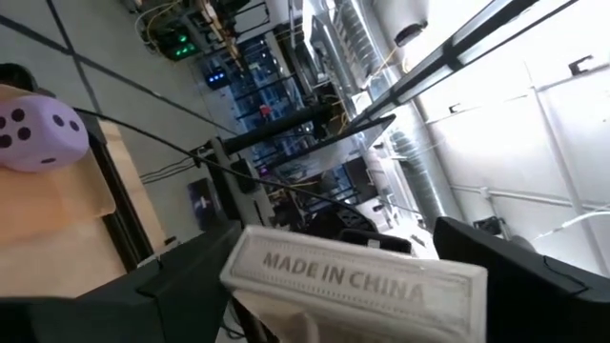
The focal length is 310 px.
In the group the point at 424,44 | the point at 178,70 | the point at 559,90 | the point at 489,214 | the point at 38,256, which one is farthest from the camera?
the point at 178,70

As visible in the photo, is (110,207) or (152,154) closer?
(110,207)

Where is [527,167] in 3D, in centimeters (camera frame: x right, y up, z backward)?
(206.2, 7.1, -286.6)

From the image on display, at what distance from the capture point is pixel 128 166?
2.254 feet

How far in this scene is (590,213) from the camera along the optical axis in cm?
233.2

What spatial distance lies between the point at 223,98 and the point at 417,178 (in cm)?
343.3

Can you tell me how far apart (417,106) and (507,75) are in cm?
158.9

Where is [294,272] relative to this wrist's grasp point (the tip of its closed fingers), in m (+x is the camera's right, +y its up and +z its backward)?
(-0.013, -0.005, 0.033)

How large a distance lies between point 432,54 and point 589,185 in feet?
5.261

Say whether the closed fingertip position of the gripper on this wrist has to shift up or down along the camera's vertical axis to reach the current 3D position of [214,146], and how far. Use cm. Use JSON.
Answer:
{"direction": "up", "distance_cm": 11.1}

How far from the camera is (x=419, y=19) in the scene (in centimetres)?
335.8

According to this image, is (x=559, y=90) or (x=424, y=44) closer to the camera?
(x=559, y=90)

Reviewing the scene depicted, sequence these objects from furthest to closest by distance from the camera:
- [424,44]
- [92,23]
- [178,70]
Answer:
[178,70] > [424,44] > [92,23]

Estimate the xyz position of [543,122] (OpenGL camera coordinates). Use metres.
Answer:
(1.872, 0.415, -2.420)

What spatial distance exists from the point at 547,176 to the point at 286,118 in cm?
273.1

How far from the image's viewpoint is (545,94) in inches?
91.75

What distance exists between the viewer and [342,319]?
6.8cm

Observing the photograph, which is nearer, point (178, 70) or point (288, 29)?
point (178, 70)

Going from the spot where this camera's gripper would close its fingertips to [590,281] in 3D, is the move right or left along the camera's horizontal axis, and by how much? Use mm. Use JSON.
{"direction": "right", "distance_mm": 46}

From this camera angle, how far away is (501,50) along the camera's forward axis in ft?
8.291

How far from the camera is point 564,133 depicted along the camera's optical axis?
7.668 ft

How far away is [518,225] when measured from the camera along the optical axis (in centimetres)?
337.7

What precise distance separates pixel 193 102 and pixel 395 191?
3449mm

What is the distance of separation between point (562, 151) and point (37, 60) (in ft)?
12.177

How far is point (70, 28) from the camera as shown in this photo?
2.272 metres

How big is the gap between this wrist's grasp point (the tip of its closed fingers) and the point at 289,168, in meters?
0.886

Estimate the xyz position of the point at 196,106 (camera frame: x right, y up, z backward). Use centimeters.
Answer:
(-171.6, 106.2, -477.4)
